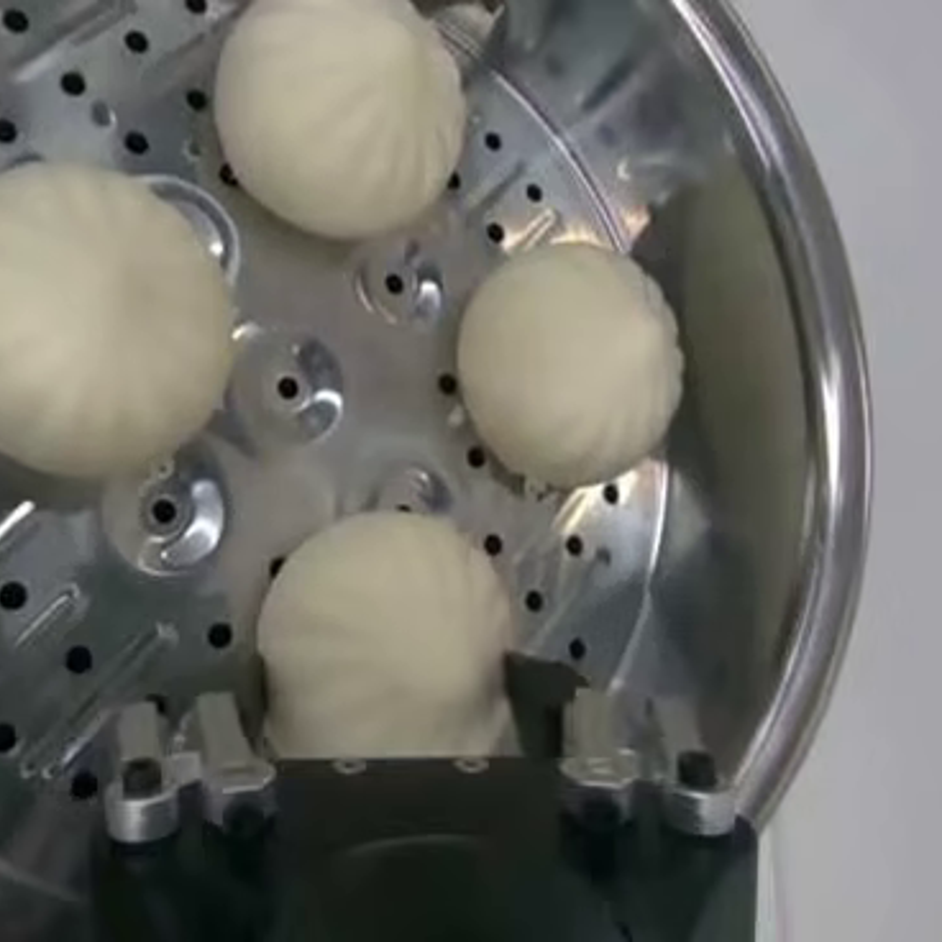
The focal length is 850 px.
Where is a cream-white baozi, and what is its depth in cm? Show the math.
Pixel: (70, 295)
Edge pixels: (72, 165), (72, 474)
Size in pixels = 474 - 165 = 309 px
Real size ≈ 6.9 cm
Distance from the camera = focal length · real size / size in pixels = 850 · 6.9 / 309 = 19.0 cm
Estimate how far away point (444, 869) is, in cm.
13.1
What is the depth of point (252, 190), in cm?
24.3
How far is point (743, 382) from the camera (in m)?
0.252
